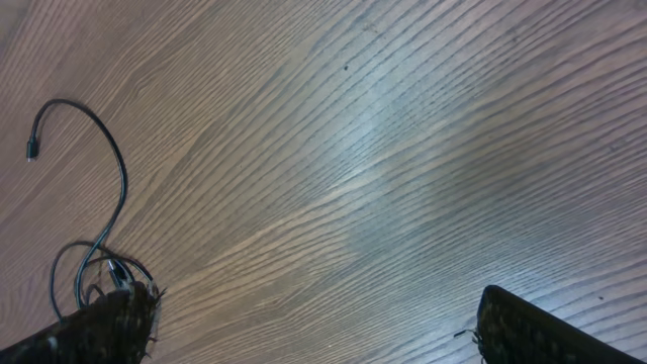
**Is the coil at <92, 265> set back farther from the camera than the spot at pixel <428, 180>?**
Yes.

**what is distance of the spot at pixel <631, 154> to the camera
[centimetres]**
23.3 cm.

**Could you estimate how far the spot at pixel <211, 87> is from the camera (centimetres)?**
33.0 cm.

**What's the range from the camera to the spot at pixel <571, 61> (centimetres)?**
23.4 cm.

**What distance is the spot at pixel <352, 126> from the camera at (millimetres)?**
293 mm.

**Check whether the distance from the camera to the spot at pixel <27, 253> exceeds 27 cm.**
Yes.

